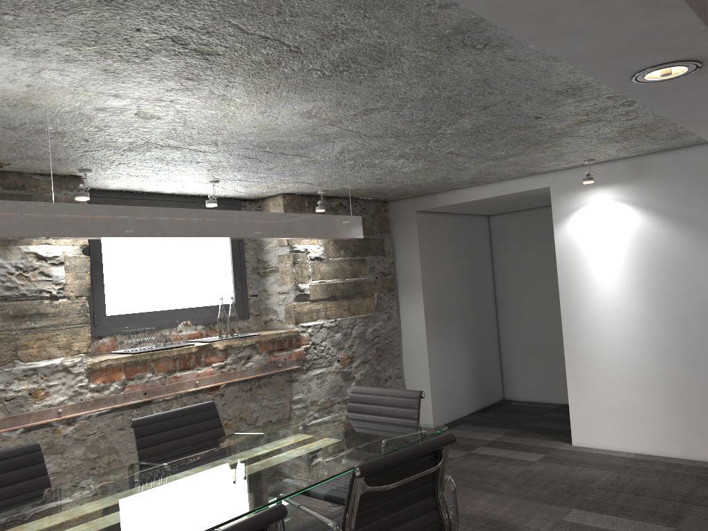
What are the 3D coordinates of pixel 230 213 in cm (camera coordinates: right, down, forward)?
(-50, -21, 251)

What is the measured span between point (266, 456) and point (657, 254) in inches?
126

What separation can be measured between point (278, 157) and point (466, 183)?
6.89ft

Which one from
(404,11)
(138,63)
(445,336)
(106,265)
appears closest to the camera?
(404,11)

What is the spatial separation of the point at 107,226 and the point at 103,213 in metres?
0.04

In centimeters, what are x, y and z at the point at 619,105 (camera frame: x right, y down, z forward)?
(127, -77, 294)

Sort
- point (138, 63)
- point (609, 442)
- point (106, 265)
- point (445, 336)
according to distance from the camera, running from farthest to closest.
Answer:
point (445, 336) → point (609, 442) → point (106, 265) → point (138, 63)

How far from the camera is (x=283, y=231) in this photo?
8.92 feet

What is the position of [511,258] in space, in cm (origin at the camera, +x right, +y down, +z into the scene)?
(169, -8, 654)

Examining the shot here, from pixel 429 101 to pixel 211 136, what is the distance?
104 cm

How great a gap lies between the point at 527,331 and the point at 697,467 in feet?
8.22

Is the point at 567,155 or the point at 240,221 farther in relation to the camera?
the point at 567,155

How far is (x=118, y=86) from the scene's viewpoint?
213cm

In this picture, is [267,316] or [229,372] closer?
[229,372]

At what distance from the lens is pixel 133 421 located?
2.91m

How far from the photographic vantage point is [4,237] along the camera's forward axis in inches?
73.6

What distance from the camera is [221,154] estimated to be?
10.9ft

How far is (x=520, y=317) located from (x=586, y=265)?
1.92 meters

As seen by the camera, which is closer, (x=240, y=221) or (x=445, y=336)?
(x=240, y=221)

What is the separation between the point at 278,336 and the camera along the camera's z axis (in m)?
4.63

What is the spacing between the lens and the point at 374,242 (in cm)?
563

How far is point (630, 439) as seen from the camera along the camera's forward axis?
4.49 meters

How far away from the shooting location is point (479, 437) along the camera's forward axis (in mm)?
5229
